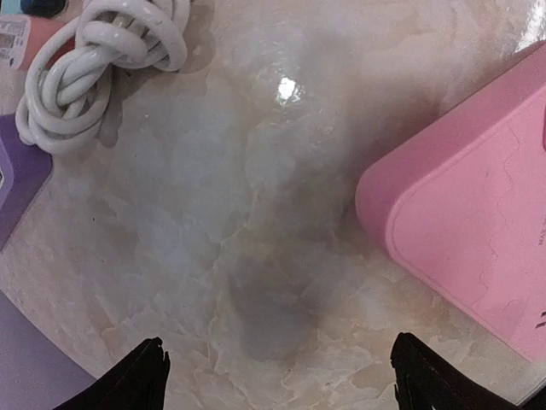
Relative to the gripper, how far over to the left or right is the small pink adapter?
4.6 centimetres to the right
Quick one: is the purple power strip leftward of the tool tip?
yes
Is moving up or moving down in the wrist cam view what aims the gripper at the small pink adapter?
up
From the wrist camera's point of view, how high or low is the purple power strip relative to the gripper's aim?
4.9 centimetres up
